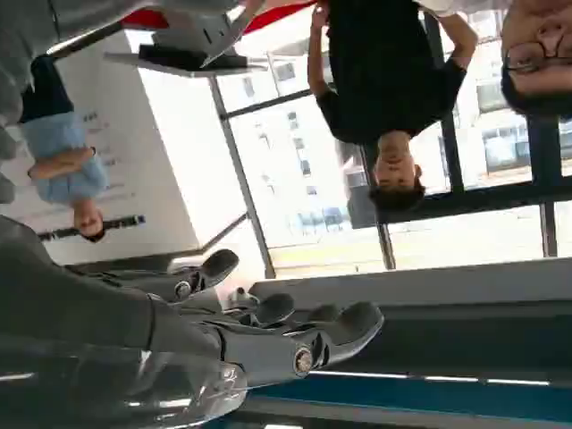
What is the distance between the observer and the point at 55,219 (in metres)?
3.906

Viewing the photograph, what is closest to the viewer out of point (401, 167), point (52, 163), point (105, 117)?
point (401, 167)

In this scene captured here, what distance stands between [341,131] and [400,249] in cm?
247.8

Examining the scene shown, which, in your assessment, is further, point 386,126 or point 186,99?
point 186,99

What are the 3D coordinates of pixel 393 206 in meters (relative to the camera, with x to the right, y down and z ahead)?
(0.399, -0.028, 1.450)

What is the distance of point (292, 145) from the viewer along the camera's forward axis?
3.889 meters

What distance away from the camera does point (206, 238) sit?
347.7cm

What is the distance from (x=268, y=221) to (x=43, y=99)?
8.009 ft

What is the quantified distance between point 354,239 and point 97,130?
8.585ft

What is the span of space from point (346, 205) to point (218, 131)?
1.480 meters

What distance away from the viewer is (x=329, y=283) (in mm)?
3699

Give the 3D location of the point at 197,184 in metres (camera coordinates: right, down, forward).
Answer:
(-0.804, -0.270, 3.472)

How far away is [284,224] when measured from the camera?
4.214 m

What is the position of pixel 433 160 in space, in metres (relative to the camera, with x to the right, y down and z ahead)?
(1.269, -0.465, 3.358)

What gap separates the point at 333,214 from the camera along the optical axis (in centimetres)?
398.4

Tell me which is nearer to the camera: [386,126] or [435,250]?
[386,126]

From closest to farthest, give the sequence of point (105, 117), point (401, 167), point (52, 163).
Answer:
point (401, 167) < point (52, 163) < point (105, 117)

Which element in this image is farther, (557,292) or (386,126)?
(557,292)

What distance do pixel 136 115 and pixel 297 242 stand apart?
2.072 m

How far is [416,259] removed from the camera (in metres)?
3.757

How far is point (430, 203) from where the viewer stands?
347.6 cm

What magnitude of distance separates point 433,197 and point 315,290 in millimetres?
1390

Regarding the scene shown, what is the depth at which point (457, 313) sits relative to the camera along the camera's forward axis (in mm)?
3146
